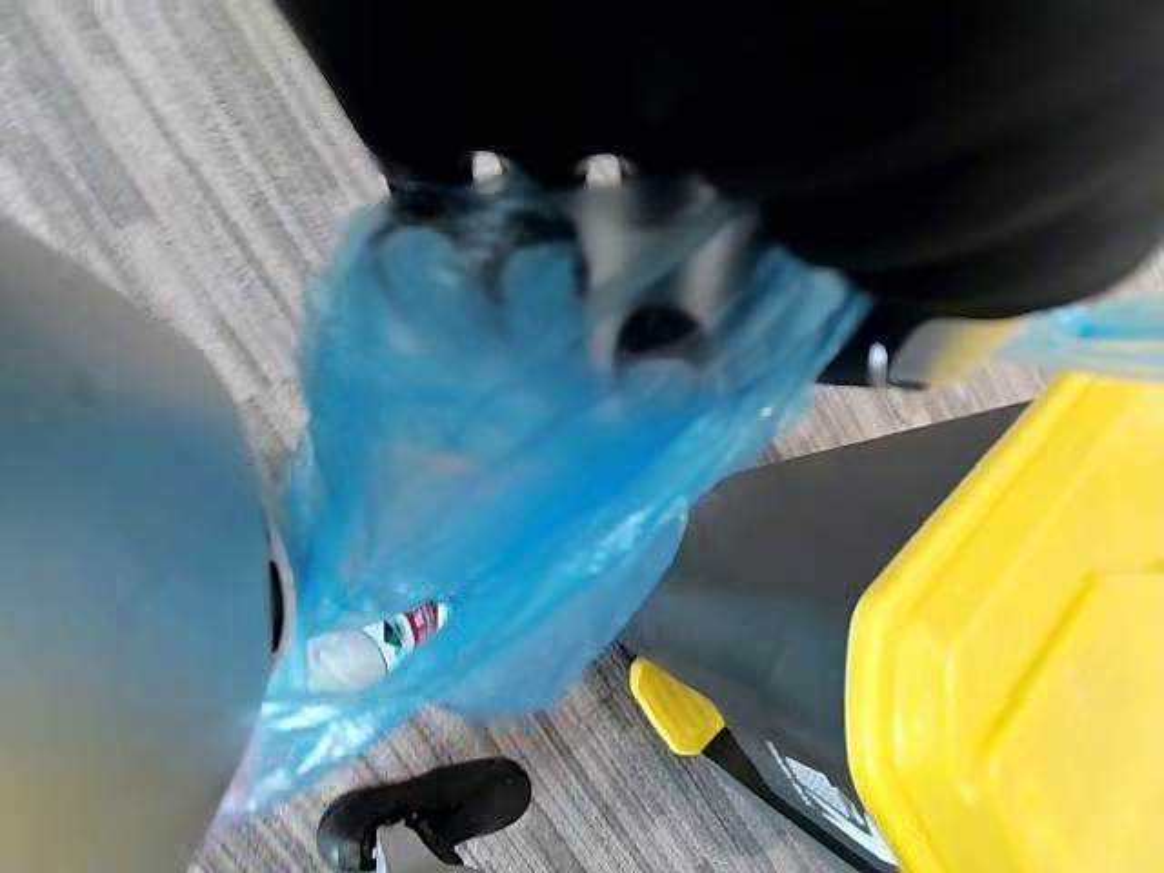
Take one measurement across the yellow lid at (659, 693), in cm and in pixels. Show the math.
True size ~ 11.6 cm
Opposite edges: (631, 665), (708, 742)
Size in pixels = sqrt((708 - 631)**2 + (742 - 665)**2) = 109 px
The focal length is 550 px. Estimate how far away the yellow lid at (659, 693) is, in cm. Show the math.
Distance = focal length * true size / size in pixels = 550 * 11.6 / 109 = 58.5 cm
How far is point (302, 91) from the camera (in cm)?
56.4
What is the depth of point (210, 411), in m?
0.061
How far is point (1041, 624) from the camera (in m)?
0.257
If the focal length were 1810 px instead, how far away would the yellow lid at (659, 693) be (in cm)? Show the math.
Distance = focal length * true size / size in pixels = 1810 * 11.6 / 109 = 192.6 cm
